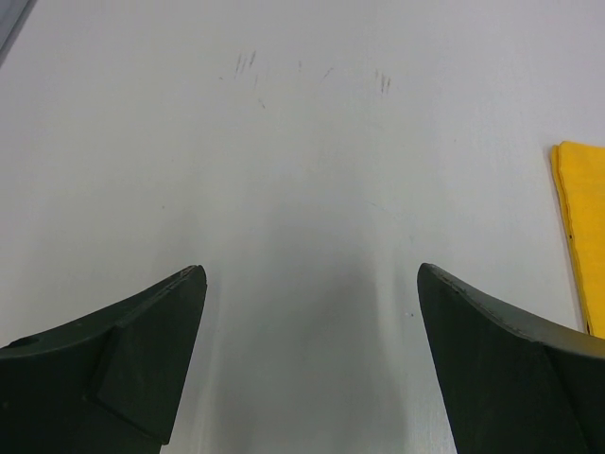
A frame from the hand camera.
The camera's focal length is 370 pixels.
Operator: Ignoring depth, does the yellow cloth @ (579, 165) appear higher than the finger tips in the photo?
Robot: Yes.
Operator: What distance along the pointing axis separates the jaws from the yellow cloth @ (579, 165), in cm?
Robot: 8.3 centimetres.
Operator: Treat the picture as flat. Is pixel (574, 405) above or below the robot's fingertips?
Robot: Below.
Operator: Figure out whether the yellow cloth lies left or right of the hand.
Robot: Right.
